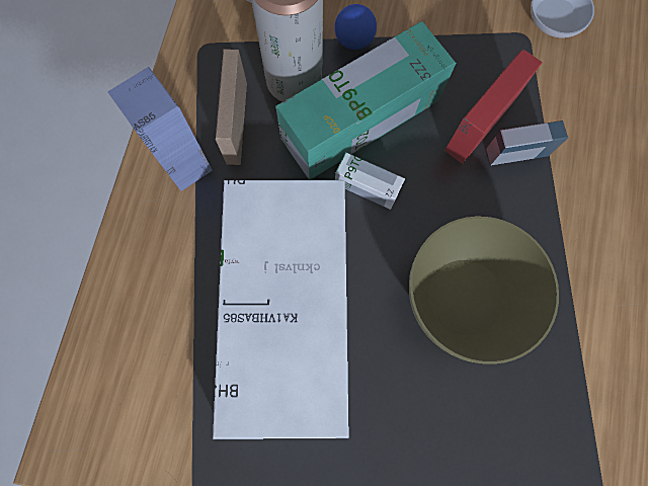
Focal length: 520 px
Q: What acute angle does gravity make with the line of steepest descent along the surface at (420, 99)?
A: ~0°.
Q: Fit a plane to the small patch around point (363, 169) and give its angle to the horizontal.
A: ~0°.
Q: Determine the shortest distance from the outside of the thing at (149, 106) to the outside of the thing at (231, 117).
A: ~1.4 centimeters.
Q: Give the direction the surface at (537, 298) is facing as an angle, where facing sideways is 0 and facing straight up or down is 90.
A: ~21°.
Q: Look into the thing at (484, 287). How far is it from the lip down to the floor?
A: ~5.2 centimeters.
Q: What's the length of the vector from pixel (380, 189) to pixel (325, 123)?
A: ~7.3 centimeters.
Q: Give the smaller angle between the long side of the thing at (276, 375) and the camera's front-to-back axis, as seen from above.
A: ~3°.
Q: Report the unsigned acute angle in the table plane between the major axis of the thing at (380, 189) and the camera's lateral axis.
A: ~25°.
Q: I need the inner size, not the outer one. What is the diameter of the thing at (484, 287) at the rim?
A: ~11.0 centimeters.
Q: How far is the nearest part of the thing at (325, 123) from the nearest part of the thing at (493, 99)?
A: ~3.5 centimeters.
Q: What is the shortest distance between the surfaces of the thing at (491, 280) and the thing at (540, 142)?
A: ~7.0 centimeters.
